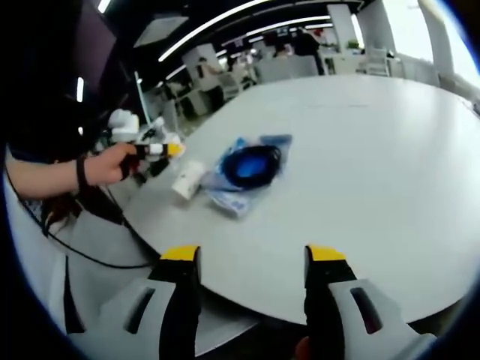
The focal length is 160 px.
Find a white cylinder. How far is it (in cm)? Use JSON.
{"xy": [187, 180], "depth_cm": 31.3}
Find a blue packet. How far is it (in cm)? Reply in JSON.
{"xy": [247, 176], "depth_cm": 29.7}
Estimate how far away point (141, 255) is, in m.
0.277
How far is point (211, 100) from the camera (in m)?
3.232
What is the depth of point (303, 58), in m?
0.881
